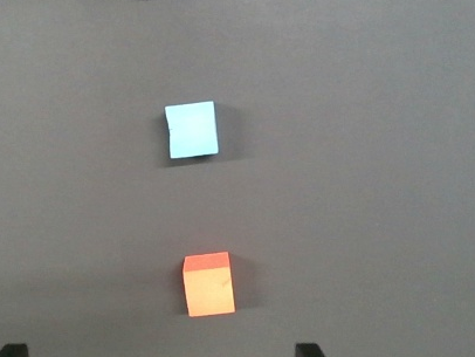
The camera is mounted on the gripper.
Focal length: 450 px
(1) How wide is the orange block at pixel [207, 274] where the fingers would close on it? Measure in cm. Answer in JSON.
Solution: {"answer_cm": 5.9}
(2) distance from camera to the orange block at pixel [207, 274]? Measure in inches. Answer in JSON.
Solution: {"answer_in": 23.0}
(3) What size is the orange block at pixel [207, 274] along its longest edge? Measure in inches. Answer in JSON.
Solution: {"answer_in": 3.3}
